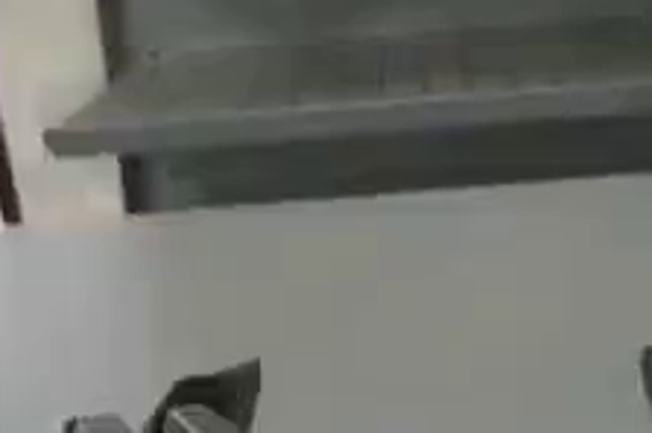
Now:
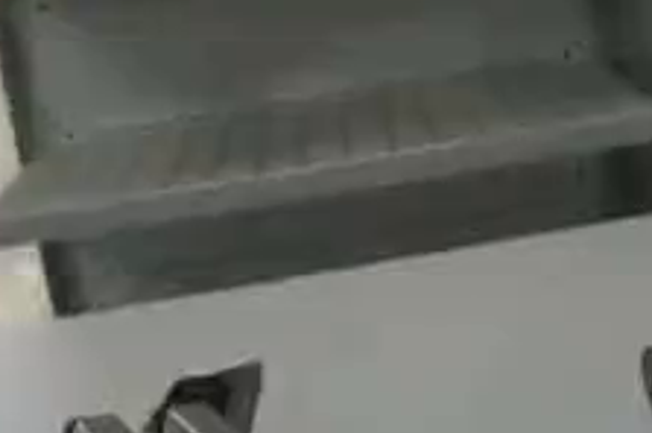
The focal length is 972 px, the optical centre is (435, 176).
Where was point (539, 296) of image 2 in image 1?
[609, 238]
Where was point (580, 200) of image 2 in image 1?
out of view
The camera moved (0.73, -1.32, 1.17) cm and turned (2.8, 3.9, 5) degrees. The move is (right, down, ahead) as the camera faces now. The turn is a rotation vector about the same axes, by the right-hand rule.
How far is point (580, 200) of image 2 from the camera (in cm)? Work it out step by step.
Match in image 1: out of view, so can't triangulate
Estimated depth: about 158.4 cm
